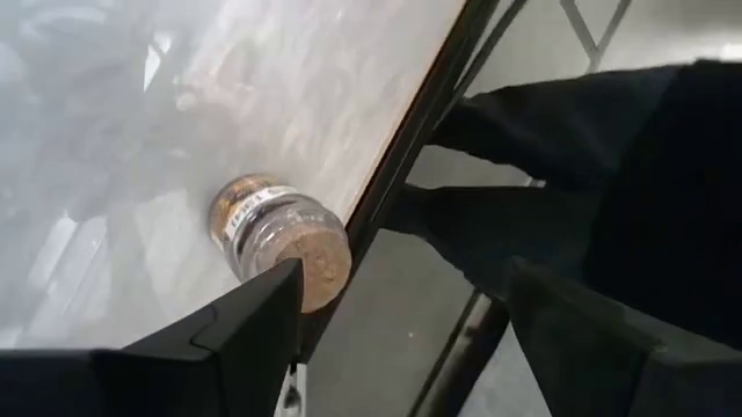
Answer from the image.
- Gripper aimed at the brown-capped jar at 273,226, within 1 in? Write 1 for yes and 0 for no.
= 0
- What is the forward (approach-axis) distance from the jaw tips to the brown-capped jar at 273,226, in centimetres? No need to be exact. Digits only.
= 3
